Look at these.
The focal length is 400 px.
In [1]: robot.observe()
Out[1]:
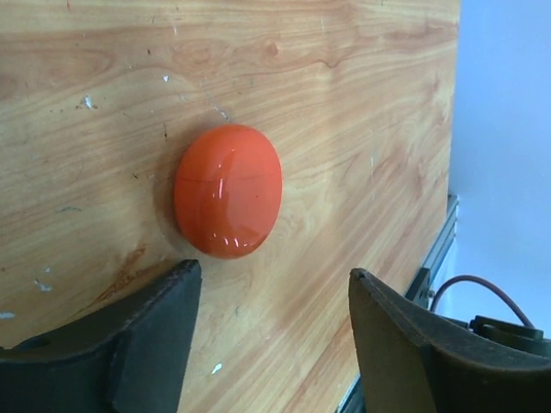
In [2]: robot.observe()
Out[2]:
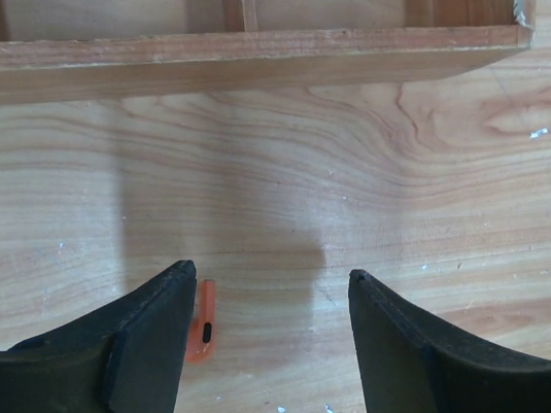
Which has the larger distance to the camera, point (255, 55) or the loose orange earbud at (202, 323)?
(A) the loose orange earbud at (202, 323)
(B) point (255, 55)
(A) the loose orange earbud at (202, 323)
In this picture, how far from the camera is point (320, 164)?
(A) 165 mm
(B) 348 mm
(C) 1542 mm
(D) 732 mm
(A) 165 mm
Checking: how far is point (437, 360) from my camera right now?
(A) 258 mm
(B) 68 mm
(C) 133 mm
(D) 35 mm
(B) 68 mm
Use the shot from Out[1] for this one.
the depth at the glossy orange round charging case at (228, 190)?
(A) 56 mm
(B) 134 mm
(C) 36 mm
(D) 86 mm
(B) 134 mm
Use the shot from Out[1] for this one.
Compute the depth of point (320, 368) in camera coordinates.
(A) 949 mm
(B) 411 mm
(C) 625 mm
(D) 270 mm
(D) 270 mm
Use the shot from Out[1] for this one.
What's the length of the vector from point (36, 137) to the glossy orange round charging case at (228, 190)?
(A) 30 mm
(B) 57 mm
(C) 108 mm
(B) 57 mm
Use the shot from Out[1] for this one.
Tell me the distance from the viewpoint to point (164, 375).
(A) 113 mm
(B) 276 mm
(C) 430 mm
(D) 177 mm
(A) 113 mm
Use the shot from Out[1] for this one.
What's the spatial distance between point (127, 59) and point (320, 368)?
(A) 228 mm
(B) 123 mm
(A) 228 mm
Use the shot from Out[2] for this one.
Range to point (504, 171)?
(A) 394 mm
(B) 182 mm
(B) 182 mm
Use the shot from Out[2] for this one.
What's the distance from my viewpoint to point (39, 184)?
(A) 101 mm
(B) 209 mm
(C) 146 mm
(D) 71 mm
(C) 146 mm
